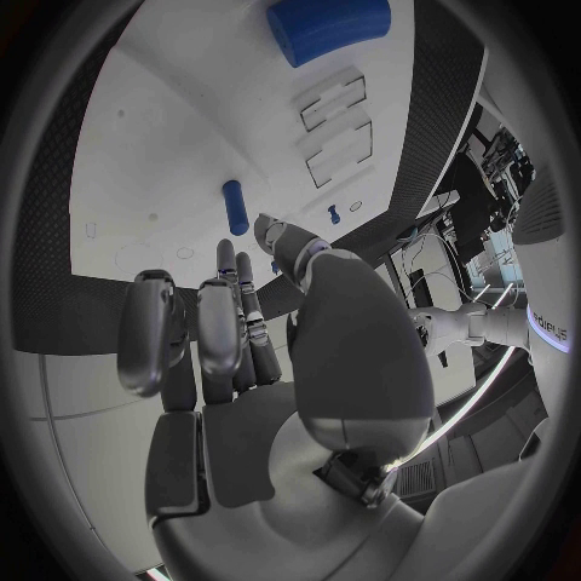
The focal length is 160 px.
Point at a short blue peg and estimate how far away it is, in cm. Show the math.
Location: (235, 206)
Edges: (230, 180), (241, 235)
Apparent span = sqrt((241 - 230)**2 + (235 - 180)**2) = 56 px
Actual span ~ 4.5 cm
Depth = focal length * actual span / apparent span = 160 * 4.5 / 56 = 12.9 cm
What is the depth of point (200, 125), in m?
0.082
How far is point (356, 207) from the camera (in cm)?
24.1
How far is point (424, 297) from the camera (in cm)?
50.4
